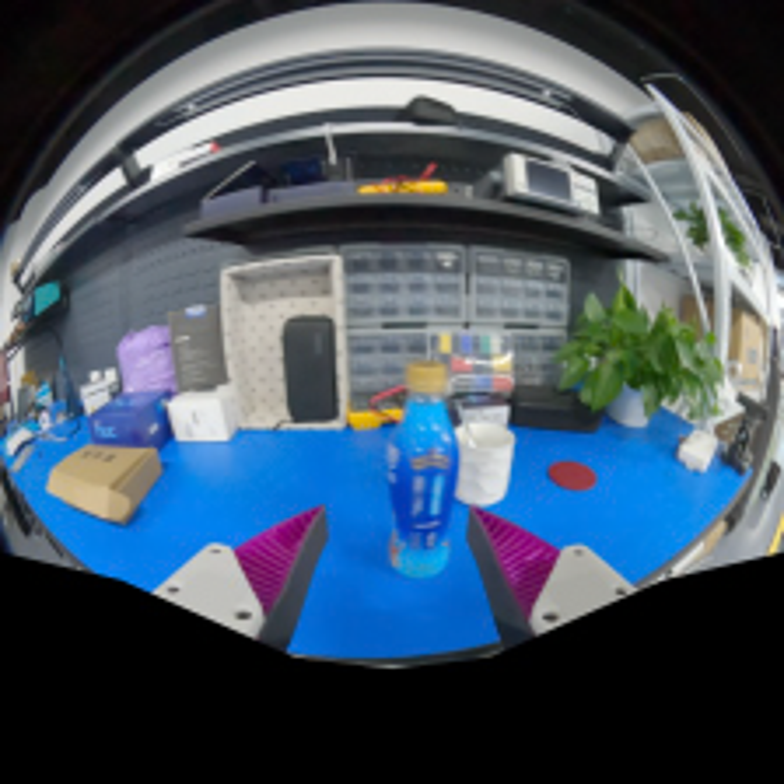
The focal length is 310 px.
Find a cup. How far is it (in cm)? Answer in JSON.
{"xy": [488, 460], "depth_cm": 35.4}
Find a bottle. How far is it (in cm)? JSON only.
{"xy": [421, 481], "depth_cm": 23.5}
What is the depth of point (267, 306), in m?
0.616
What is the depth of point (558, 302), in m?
0.668
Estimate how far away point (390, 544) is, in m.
0.330
